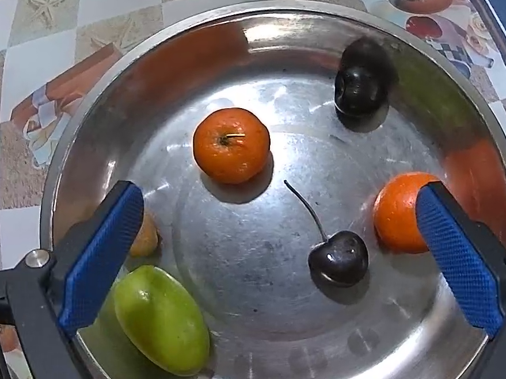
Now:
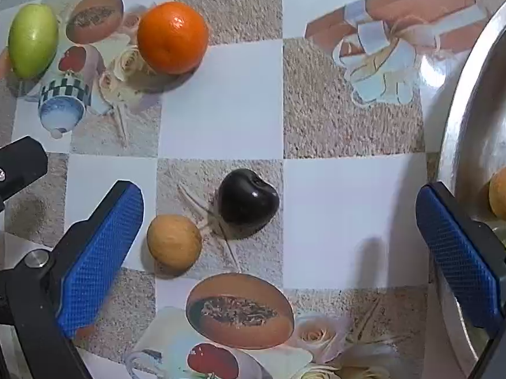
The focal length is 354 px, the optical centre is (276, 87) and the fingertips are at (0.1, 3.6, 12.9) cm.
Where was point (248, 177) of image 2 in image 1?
out of view
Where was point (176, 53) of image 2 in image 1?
out of view
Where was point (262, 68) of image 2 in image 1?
out of view
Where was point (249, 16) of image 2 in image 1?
out of view
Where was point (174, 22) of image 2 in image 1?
out of view
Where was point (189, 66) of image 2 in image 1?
out of view
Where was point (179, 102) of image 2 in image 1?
out of view
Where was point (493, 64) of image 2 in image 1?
[96, 123]
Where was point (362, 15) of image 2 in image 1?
[43, 98]
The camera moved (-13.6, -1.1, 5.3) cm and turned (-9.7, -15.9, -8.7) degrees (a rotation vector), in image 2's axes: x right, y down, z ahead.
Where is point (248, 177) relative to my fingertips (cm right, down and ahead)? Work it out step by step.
Same point in image 1: out of view, so can't triangulate
Depth ≈ 14.6 cm
Right of the camera = (x − centre x) × depth ÷ focal length = (248 − 276) × 14.6 ÷ 354 = -1.2 cm
Down from the camera = (y − centre y) × depth ÷ focal length = (177 − 87) × 14.6 ÷ 354 = 3.7 cm
From the fingertips = (right, down, depth) − fingertips = (-1.2, 3.7, 14.6) − (0.1, 3.6, 12.9) = (-1.3, 0.1, 1.7) cm
Between the fingers? no
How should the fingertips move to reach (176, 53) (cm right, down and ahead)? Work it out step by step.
Same point in image 1: out of view, so can't triangulate
Depth ≈ 16.4 cm
Right of the camera ≈ -4.8 cm
Down from the camera ≈ -1.6 cm
From the fingertips = (right, down, depth) − fingertips = (-4.8, -1.6, 16.4) − (0.1, 3.6, 12.9) = (-4.9, -5.2, 3.5) cm
Between the fingers? no
